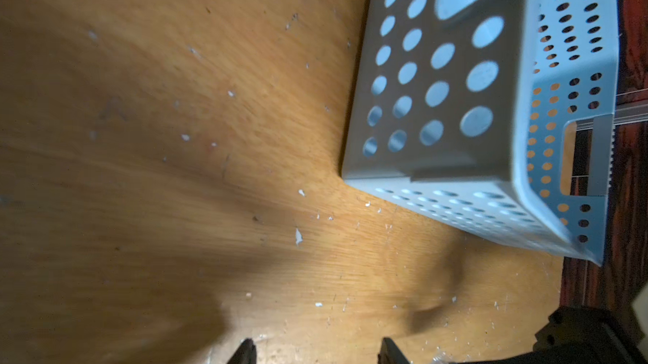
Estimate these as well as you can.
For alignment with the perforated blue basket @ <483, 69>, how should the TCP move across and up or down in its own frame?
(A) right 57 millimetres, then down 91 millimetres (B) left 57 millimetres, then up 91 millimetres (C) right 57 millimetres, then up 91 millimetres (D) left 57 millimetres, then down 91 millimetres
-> C
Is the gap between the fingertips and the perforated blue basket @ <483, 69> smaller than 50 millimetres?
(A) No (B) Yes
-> A
